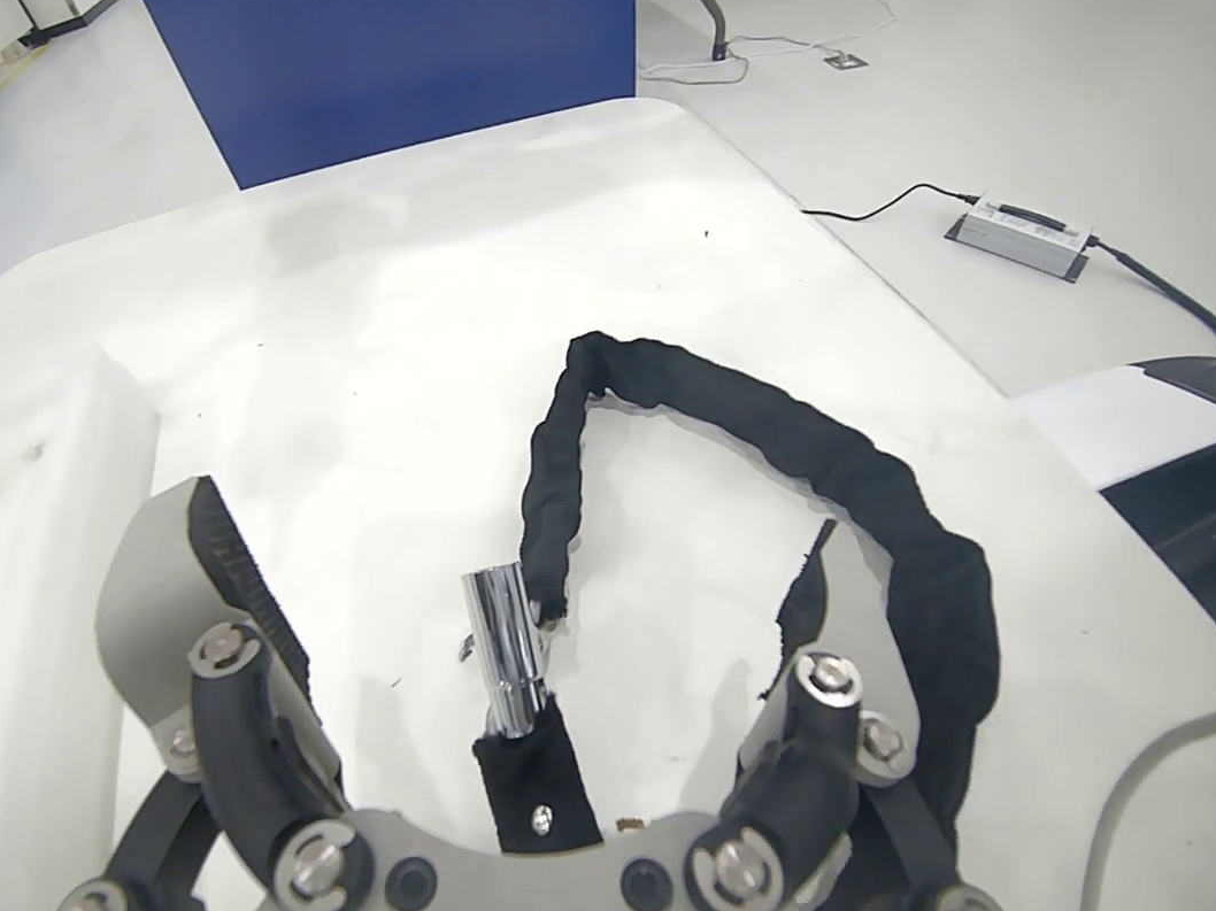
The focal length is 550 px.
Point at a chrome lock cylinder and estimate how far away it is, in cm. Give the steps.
Position in the image: (507, 651)
Edges: (487, 567), (528, 735)
Span in the image = sqrt((528 - 487)^2 + (735 - 567)^2) = 173 px
Physical span ≈ 5.0 cm
Depth = focal length * physical span / span in the image = 550 * 5.0 / 173 = 15.9 cm
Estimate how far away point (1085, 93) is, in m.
1.706
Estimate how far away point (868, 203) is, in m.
1.442
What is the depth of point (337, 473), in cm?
25.8
